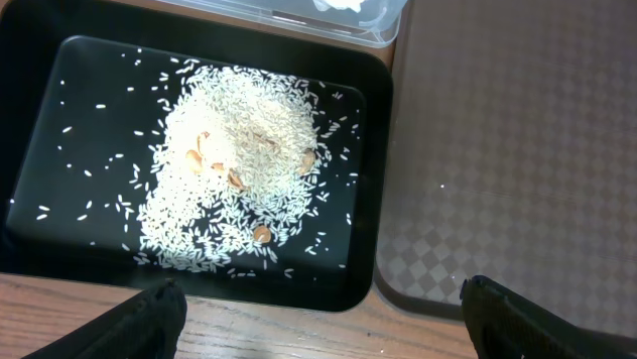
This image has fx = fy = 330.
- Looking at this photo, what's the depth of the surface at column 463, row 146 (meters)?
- 0.281 m
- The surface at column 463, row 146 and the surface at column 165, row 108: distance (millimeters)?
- 247 mm
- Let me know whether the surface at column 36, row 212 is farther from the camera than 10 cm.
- yes
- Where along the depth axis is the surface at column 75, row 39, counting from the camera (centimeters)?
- 25.4 cm
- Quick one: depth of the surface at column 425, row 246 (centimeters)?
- 26.2 cm
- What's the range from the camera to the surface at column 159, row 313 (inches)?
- 3.3 in
